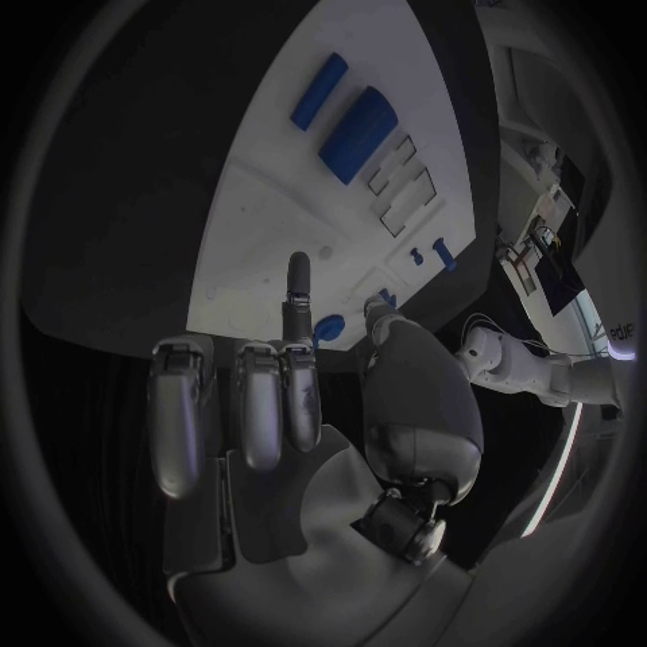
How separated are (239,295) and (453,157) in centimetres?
30.8

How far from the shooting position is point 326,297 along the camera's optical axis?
28.6 centimetres

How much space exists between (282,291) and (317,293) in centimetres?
5.9

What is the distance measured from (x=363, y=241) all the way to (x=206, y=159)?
18.8 centimetres

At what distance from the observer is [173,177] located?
0.343ft

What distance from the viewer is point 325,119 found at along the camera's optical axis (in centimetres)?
11.0

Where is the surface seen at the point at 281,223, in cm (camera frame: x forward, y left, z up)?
(15.9, 3.6, 7.5)

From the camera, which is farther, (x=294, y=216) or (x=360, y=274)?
(x=360, y=274)

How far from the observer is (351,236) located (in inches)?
8.24

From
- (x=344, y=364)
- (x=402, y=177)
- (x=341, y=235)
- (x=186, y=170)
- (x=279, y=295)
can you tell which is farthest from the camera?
(x=344, y=364)

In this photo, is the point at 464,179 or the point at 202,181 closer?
the point at 202,181

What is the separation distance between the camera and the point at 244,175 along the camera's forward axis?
0.383ft

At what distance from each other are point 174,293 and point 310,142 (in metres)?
0.211

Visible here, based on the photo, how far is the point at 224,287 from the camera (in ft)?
0.639

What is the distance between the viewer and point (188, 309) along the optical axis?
0.213m

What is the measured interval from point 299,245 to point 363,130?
110 millimetres

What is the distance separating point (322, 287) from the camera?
265mm

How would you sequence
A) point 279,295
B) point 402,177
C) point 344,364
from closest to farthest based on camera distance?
1. point 402,177
2. point 279,295
3. point 344,364

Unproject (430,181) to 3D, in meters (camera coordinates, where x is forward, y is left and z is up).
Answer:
(0.148, -0.118, 0.120)

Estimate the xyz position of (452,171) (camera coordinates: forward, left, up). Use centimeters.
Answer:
(16.1, -16.7, 15.2)

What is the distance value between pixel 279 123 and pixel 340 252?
0.131m

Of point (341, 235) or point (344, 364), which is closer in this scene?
point (341, 235)

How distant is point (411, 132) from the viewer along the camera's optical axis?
0.413 feet
